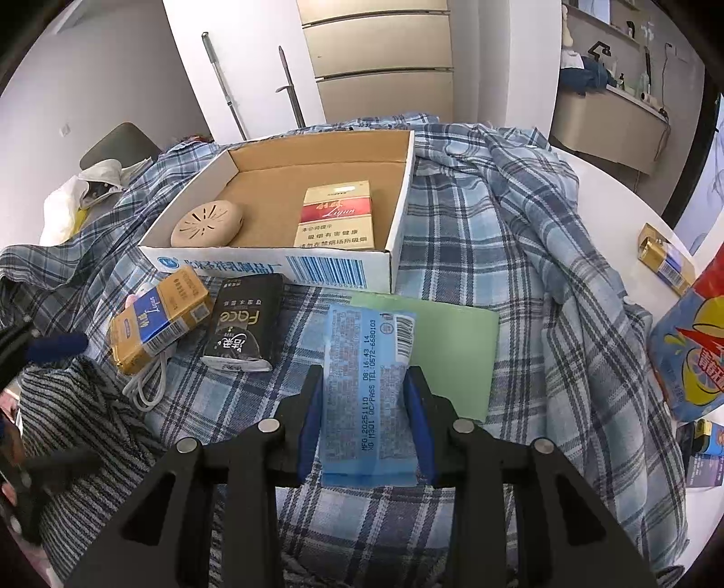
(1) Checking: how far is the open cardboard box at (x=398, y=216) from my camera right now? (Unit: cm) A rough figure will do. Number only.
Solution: 16
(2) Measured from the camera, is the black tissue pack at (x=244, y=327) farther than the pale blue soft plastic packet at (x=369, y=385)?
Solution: Yes.
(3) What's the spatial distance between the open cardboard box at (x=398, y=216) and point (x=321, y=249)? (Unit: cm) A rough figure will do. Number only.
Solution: 5
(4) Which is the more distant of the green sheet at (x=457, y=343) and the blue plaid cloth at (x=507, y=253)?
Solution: blue plaid cloth
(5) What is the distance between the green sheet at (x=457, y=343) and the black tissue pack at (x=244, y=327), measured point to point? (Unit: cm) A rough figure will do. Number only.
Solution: 13
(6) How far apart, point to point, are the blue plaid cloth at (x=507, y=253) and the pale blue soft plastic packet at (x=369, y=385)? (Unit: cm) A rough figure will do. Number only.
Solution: 15
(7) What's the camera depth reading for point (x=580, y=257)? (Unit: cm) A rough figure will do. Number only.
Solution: 13
